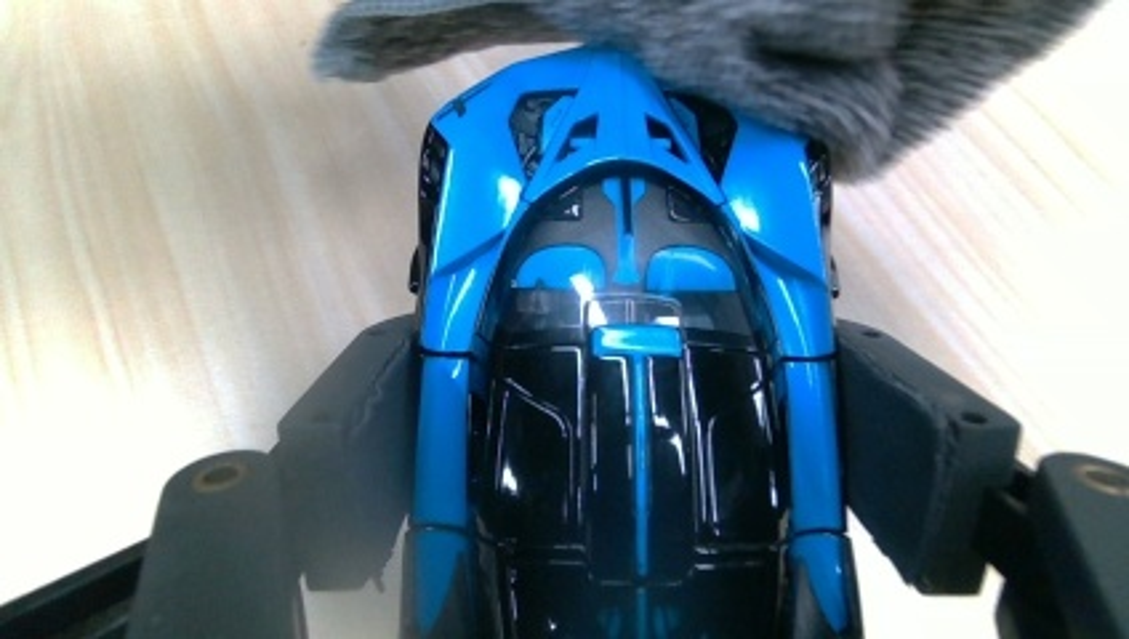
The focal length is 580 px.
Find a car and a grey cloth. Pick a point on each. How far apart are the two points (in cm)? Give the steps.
Car: at (629, 491), depth ≈ 7.2 cm
Grey cloth: at (856, 73), depth ≈ 8.9 cm
Gap in the image plane ≈ 7.0 cm
Depth gap = 8.9 − 7.2 = 1.7 cm
Straight-line distance = √(gap in the image plane² + depth gap²) = √(7.0² + 1.7²) = 7.2 cm
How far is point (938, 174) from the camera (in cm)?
17.9
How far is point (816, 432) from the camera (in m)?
0.07
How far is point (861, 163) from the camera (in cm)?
8.4
